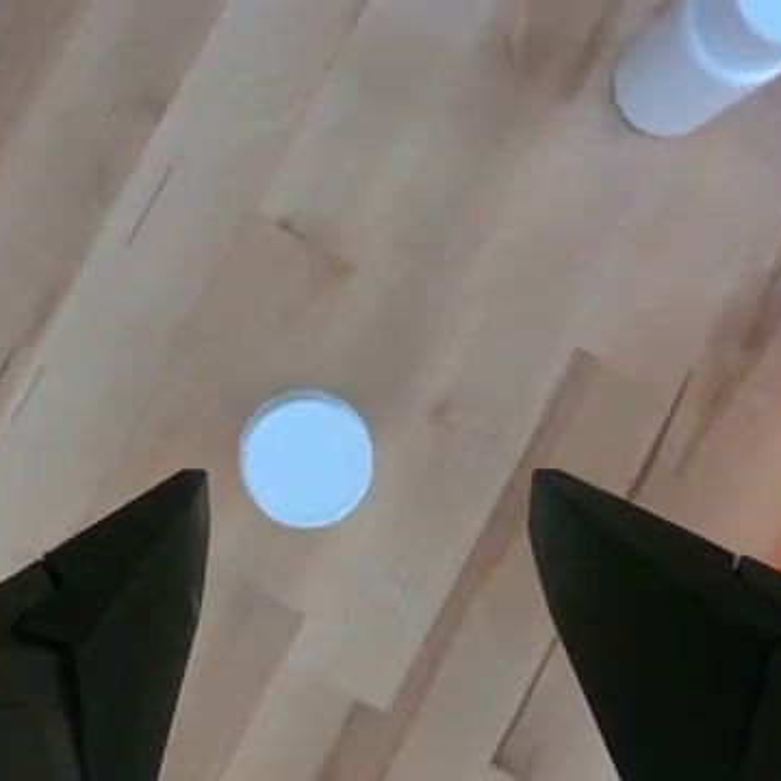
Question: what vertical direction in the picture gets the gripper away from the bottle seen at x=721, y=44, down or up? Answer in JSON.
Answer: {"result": "down"}

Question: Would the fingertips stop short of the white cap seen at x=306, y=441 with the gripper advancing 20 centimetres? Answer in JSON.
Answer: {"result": false}

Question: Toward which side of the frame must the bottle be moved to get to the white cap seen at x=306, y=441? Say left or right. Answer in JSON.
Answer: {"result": "left"}

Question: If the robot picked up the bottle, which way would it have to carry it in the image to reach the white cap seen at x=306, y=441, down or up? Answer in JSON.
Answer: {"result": "down"}

